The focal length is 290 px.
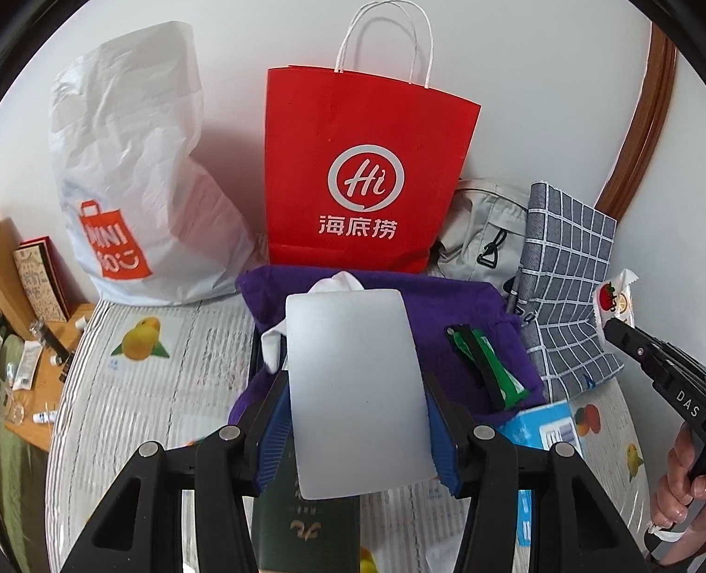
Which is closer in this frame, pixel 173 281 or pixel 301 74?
pixel 301 74

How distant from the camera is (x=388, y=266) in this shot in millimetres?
398

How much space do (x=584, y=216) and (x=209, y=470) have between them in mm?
541

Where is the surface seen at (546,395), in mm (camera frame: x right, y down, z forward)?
(252, 137, 290)

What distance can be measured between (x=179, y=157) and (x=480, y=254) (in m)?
0.397

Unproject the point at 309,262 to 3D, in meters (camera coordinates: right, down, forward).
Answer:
(-0.058, -0.032, 0.384)

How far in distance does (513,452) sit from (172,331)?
35.7 centimetres

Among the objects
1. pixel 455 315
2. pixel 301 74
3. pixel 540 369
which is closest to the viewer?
pixel 301 74

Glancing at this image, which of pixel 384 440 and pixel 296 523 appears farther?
pixel 296 523

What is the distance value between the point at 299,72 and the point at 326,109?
5.0cm

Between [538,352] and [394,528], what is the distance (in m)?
0.285

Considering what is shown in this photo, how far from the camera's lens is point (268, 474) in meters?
0.065

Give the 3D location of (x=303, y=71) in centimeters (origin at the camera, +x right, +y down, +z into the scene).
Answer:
(-4.7, -20.7, 21.5)

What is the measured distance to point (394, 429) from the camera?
0.090 metres

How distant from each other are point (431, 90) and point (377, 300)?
254 millimetres

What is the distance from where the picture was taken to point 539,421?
0.748 feet

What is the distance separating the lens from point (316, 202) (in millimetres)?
321

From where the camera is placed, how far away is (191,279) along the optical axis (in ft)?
0.964

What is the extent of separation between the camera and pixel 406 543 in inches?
7.13

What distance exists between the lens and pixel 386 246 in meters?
0.375

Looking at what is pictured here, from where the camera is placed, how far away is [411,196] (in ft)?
1.066

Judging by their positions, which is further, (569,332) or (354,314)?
(569,332)

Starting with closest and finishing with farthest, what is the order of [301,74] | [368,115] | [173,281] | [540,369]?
[301,74] → [368,115] → [173,281] → [540,369]
